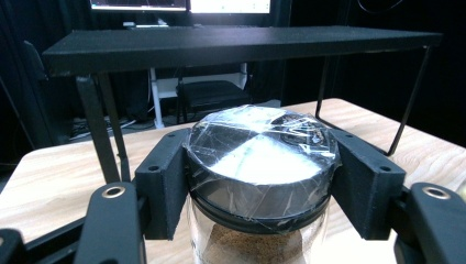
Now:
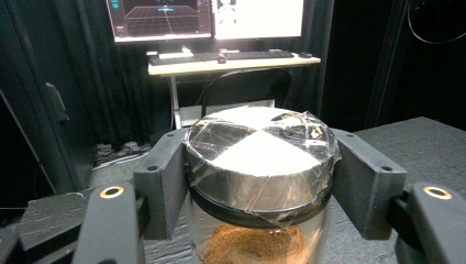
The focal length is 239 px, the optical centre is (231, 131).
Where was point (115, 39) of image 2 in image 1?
[92, 6]
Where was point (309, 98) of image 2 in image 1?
[278, 75]
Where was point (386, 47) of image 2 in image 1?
[340, 18]
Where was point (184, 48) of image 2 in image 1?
[159, 21]
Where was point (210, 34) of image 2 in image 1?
[185, 8]
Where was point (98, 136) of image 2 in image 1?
[74, 108]
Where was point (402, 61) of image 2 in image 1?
hidden
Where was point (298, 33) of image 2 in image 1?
[267, 10]
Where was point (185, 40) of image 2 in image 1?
[161, 12]
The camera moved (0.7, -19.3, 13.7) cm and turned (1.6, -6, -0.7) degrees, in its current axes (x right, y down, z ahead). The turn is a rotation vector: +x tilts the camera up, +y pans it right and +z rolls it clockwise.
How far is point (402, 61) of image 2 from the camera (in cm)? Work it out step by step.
Same point in image 1: hidden, so can't triangulate
Depth ≈ 116.8 cm
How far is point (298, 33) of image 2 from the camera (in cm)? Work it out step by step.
Same point in image 1: (267, 10)
Lens distortion: small
With the camera's turn undone = (267, 10) rotated by (-1.6, 6, 0.7) degrees = (294, 16)
Parallax in y = 16 - 33 = -17 px
Pixels from centre = 16 - 131 = -115 px
Depth = (focal length · move down - pixels from centre · move ahead) / parallax = (239 · (-19.3) - (-115) · 13.7) / (-17) = (-4612.7 - (-1575.5)) / (-17) = -3037.2 / (-17) = 178.7 cm
